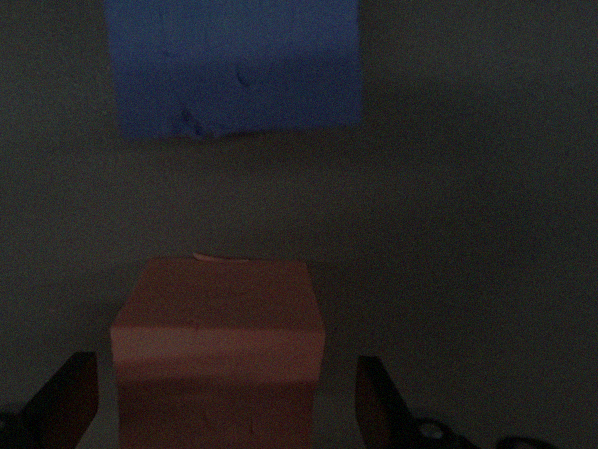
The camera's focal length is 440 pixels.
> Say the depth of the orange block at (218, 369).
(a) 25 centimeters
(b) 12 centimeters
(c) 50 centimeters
(b)
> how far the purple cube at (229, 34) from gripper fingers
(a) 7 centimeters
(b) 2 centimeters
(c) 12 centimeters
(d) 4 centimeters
(c)
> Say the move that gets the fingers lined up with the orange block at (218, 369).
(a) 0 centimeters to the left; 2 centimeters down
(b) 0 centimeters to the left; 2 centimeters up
(b)
